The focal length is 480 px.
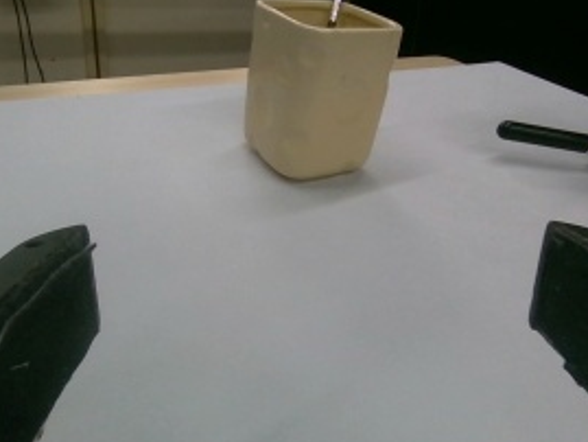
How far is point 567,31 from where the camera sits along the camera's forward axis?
1.081m

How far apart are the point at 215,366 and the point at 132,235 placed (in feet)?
0.336

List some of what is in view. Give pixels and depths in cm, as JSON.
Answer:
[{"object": "cup", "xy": [322, 86], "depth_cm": 29.7}, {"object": "held brush", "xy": [549, 134], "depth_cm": 41.1}]

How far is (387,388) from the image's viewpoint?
0.209 metres

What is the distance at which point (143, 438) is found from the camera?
0.173 meters

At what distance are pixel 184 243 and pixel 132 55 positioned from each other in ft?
4.607

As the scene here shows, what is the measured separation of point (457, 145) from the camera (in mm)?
441

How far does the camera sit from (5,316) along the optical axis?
6.1 cm

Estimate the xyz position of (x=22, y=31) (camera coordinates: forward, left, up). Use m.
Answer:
(1.246, 0.746, 0.520)

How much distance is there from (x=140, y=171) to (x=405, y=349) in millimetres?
209

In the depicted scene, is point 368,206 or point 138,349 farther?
point 368,206

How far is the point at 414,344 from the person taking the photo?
233 mm

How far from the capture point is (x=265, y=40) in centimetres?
31.1

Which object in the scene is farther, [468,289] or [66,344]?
[468,289]

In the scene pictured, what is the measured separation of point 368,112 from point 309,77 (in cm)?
5.9

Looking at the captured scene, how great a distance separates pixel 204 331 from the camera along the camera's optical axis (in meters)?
0.219

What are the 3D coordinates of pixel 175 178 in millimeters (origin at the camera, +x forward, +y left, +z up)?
(325, 82, 30)

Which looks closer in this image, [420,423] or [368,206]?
[420,423]
